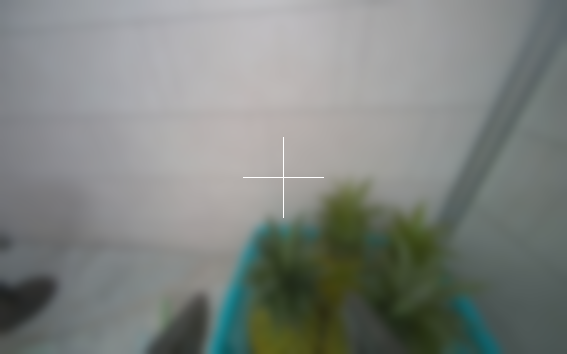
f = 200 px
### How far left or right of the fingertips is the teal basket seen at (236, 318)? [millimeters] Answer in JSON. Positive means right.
{"right_mm": -62}

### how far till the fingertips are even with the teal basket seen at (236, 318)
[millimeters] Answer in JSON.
{"result_mm": 130}

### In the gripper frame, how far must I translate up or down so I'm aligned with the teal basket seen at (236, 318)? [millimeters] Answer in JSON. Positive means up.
{"up_mm": -222}

